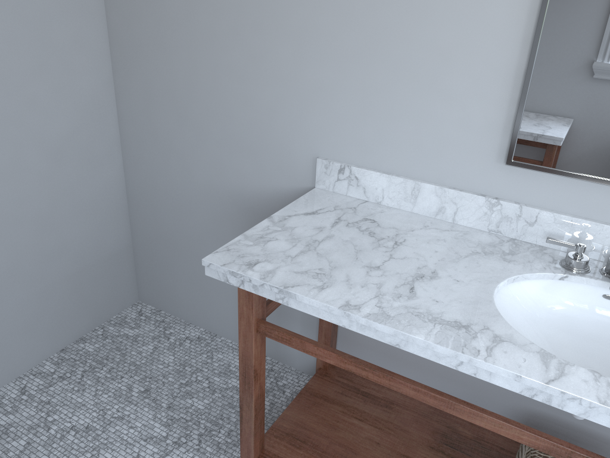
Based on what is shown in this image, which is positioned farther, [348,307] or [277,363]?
[277,363]

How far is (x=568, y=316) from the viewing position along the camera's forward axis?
143cm

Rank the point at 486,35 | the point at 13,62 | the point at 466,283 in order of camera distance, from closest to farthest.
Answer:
the point at 466,283, the point at 486,35, the point at 13,62

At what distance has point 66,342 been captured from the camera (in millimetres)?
2372

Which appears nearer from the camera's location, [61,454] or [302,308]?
[302,308]

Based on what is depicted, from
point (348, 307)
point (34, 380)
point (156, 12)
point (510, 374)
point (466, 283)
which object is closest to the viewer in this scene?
point (510, 374)

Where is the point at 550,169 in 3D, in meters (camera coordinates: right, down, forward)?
(0.67, -0.16, 1.45)

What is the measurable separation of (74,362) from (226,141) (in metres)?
1.18

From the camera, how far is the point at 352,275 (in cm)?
136

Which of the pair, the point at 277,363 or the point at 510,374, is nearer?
the point at 510,374

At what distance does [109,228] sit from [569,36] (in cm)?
196

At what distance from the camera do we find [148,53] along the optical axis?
2.07 meters

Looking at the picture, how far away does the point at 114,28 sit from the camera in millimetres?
2113

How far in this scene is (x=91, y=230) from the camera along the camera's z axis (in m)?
2.33

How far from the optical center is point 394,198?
174cm

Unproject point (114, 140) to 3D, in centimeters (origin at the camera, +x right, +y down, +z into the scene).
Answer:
(-83, -39, 231)

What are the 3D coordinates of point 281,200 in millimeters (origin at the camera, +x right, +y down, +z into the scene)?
(-89, -110, 2007)

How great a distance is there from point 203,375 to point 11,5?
1.56 metres

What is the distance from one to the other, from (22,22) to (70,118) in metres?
0.39

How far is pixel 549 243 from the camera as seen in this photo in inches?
60.6

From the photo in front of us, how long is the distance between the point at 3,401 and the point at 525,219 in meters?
2.03

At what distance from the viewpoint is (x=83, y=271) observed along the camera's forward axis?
235cm

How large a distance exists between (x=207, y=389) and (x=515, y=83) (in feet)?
5.31
